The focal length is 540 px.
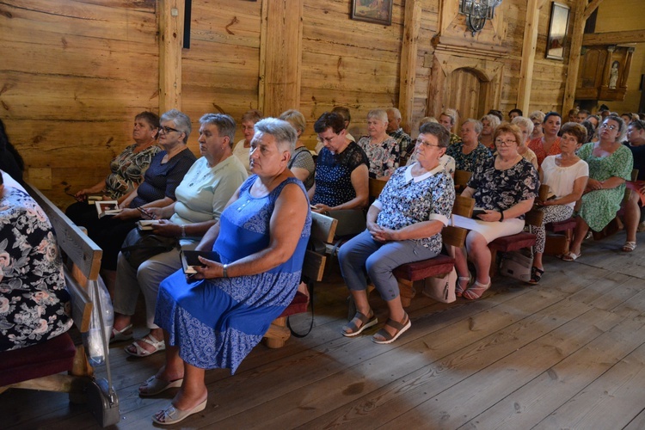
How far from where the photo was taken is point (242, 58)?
5.05 metres

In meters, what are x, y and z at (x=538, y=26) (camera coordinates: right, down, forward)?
(3.29, -2.87, 8.27)

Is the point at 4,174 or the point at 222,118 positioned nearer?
the point at 4,174

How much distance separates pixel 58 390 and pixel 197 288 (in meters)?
0.69

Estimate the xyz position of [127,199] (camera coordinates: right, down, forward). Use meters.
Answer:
(-1.34, -0.10, 3.73)

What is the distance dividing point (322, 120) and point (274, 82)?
66.0 inches

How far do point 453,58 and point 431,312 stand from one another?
178 inches

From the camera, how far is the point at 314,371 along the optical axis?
8.91 feet

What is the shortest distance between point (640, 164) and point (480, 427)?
14.6 feet

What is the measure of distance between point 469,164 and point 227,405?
3182 millimetres

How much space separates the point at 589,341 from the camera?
3182mm

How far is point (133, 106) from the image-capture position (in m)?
4.48

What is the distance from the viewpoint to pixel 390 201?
337cm

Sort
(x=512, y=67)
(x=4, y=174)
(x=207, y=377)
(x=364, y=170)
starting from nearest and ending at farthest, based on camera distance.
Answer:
(x=4, y=174)
(x=207, y=377)
(x=364, y=170)
(x=512, y=67)

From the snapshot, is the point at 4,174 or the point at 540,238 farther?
the point at 540,238

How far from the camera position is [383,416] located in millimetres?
2354

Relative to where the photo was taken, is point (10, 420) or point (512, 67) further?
point (512, 67)

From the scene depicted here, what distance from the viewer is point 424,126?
3273mm

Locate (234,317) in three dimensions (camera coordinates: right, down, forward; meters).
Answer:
(-0.37, 0.43, 2.25)

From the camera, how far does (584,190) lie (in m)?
4.82

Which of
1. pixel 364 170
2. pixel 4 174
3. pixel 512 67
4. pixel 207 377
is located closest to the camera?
pixel 4 174

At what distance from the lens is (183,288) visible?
231 centimetres

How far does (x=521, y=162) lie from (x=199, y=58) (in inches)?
112
